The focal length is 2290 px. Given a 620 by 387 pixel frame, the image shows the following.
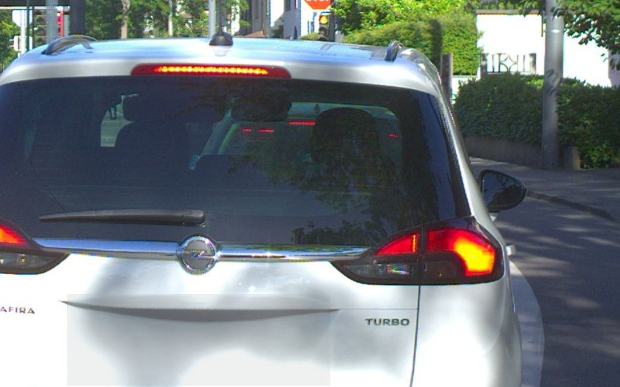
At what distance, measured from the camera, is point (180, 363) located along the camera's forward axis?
20.8 feet

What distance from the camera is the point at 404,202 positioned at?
6.34 metres

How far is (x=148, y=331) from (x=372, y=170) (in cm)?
76

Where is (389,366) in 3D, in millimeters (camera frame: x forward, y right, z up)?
(6306, 217, -470)

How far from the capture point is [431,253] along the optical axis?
20.6 ft

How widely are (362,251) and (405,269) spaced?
0.16 m

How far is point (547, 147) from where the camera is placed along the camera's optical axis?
123 ft

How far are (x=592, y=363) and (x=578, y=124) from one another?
22.5 metres

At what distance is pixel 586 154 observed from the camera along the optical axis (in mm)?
34822

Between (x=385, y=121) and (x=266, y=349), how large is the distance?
0.71 metres

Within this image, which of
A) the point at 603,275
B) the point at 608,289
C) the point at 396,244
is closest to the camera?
the point at 396,244

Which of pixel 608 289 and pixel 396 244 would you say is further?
pixel 608 289

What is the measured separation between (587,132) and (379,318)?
28720mm

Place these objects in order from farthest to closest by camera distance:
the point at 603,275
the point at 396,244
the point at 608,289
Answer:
the point at 603,275, the point at 608,289, the point at 396,244

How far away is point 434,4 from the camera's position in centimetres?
5700

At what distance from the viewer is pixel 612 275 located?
18.3 metres

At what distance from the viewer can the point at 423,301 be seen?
246 inches

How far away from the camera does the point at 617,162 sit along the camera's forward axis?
1359 inches

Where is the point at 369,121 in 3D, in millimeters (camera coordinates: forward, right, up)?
(6447, 166, 201)

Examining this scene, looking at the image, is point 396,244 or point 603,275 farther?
point 603,275

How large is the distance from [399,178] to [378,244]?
213 mm

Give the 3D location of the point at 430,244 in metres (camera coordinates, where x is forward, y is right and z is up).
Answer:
(6.30, 0.33, -0.14)
